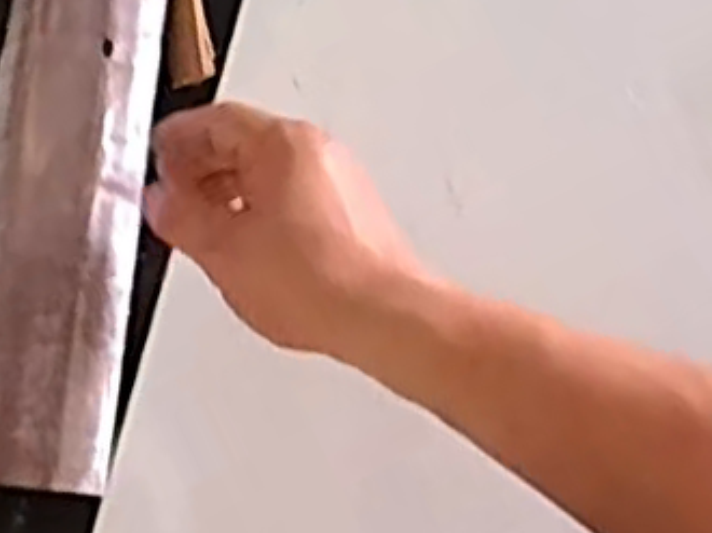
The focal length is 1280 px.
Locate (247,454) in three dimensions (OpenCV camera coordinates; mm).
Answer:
(-55, 93, 649)

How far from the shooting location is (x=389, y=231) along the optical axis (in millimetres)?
529

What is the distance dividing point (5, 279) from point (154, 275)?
73 mm

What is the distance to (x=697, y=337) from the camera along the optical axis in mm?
658

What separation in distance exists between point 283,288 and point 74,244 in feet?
0.484

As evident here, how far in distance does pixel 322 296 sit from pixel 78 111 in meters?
0.189

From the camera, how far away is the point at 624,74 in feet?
2.243

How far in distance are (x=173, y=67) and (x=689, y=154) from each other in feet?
0.895

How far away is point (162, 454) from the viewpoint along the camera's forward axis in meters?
0.629

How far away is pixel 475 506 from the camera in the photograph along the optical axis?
2.205 ft

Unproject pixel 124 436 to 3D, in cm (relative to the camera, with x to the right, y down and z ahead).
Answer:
(-11.2, 8.2, 61.8)

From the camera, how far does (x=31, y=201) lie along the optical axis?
0.601m

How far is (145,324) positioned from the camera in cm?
62.5

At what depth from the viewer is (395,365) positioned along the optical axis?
496mm

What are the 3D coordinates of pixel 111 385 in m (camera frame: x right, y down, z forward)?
(-0.117, 0.056, 0.610)

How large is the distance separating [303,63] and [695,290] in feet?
0.748

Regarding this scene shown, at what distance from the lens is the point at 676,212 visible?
0.675 metres
